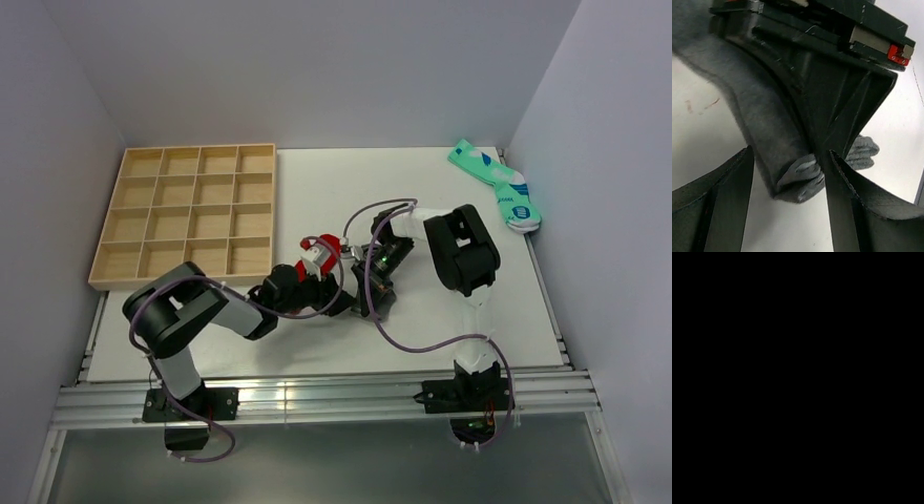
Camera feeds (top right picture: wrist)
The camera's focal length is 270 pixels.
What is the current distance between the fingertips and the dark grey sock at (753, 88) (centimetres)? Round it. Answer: 7cm from the fingertips.
